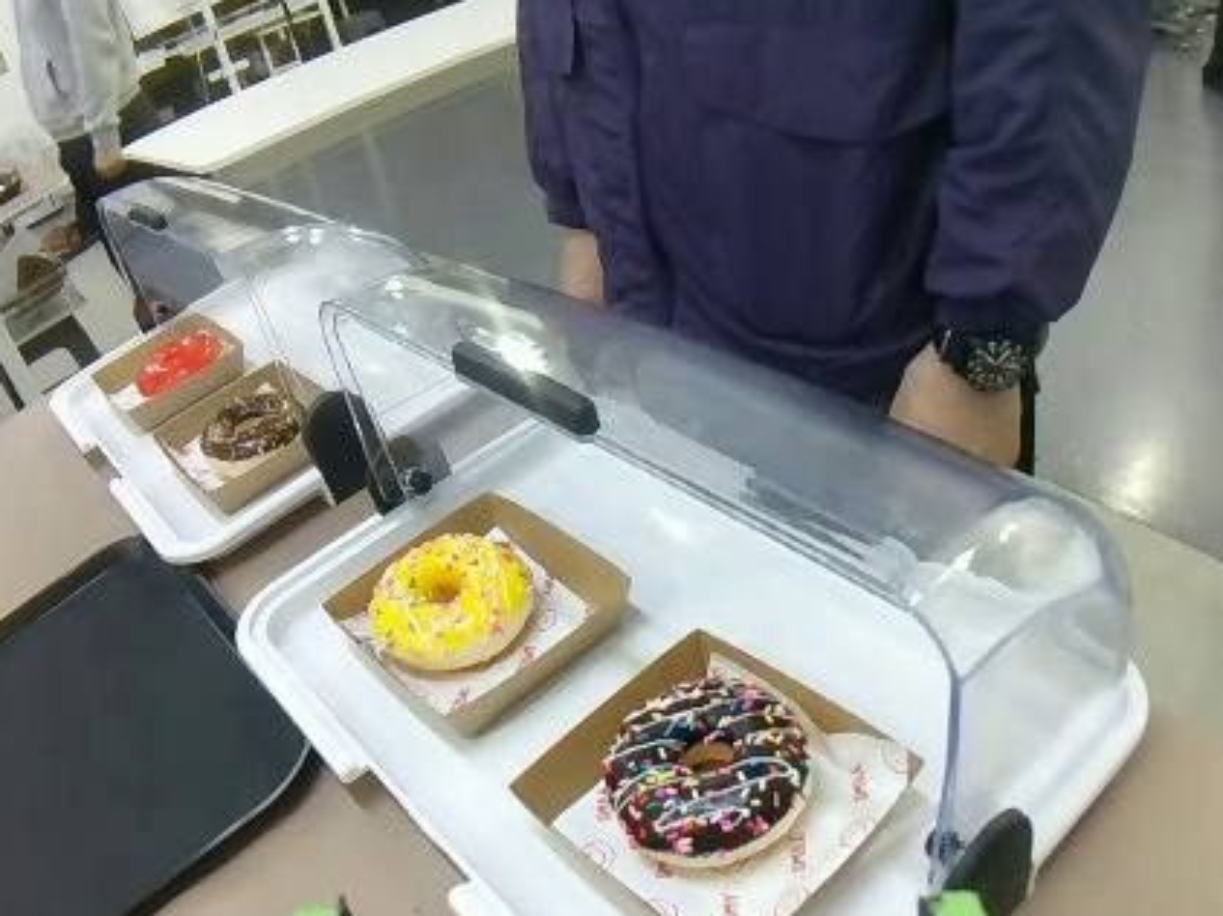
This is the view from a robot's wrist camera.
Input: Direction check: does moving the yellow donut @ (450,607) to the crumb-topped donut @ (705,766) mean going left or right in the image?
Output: right
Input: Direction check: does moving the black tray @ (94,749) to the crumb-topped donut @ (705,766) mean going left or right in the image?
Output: right
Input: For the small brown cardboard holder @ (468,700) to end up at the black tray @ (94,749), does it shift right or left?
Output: left
